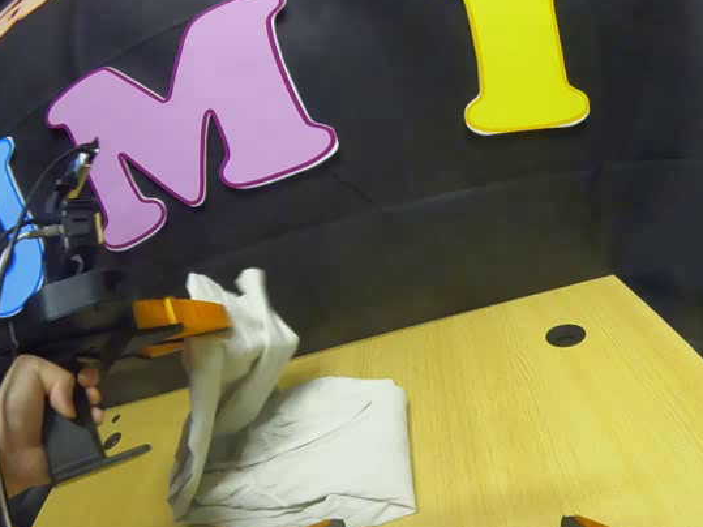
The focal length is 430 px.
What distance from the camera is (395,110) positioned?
467 mm

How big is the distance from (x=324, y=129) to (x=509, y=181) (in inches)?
9.62

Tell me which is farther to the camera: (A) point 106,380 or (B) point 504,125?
(A) point 106,380

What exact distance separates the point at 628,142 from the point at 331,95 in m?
0.386

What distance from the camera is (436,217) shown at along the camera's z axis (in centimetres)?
54.2

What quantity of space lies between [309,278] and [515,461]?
0.385 m

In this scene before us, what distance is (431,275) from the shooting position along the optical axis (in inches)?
23.19

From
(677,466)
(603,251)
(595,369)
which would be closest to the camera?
(677,466)

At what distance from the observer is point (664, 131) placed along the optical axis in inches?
17.05

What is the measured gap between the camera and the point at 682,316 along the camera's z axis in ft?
1.780

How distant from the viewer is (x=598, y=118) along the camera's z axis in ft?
1.473

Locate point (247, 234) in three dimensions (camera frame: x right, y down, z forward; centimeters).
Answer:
(-14.2, -4.9, 55.5)

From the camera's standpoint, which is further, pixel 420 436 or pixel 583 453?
pixel 420 436

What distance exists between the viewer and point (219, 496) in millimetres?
423

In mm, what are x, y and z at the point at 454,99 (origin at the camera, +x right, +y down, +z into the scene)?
(108, -227, 456)

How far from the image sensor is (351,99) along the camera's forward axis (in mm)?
459

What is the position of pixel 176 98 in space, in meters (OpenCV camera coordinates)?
(-0.227, -0.241, 0.453)

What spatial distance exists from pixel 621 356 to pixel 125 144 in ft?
2.321

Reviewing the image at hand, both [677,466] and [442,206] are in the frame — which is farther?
[442,206]

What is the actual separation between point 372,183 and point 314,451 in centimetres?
37.6

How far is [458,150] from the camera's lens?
0.492 metres

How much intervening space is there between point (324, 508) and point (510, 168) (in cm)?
50.7

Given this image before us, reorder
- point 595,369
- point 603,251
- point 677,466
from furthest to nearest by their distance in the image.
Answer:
point 603,251, point 595,369, point 677,466
